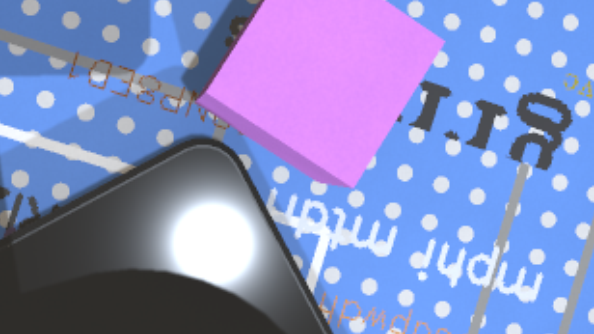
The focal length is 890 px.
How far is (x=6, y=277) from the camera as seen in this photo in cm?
18.1

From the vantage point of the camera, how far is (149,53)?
0.194 meters

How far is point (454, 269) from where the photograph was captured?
207 mm

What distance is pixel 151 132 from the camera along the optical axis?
19.4 cm

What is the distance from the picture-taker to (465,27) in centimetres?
20.6

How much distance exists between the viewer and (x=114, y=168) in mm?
193

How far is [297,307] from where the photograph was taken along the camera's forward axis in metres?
0.192

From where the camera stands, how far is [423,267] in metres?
0.206

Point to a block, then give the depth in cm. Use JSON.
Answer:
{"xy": [321, 70], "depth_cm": 16.7}
